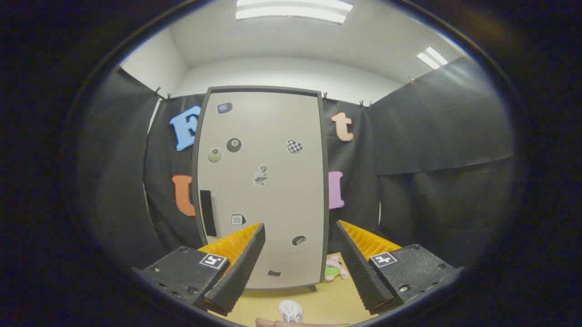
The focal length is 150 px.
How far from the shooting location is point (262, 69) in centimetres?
139.5

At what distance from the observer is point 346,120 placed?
3.924ft

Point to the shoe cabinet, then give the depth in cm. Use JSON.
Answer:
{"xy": [268, 131], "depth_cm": 40.7}

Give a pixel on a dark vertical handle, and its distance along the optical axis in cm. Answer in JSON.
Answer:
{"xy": [208, 212], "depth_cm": 34.1}

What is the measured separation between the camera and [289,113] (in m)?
0.428

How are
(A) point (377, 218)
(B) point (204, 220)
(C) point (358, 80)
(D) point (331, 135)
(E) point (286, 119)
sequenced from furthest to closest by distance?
(C) point (358, 80) > (D) point (331, 135) > (A) point (377, 218) > (E) point (286, 119) > (B) point (204, 220)

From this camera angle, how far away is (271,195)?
392 millimetres

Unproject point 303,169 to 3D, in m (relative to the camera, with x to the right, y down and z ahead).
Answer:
(0.022, 0.000, 0.417)

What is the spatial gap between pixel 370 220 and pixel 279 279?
2.881 feet

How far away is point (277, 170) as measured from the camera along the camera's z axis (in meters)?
0.402

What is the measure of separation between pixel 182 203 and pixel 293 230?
2.817 ft

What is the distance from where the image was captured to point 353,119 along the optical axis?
1.129m

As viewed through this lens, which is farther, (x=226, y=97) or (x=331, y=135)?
(x=331, y=135)

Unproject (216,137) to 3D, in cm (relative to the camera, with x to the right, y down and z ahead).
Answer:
(-22.5, -10.4, 37.1)

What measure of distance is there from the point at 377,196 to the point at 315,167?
865 mm

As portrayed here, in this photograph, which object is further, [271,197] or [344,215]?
[344,215]

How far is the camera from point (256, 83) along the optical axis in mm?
1339

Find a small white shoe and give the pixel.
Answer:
(290,312)

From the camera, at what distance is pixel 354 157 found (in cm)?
112.3

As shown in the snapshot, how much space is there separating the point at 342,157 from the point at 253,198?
96.8 cm
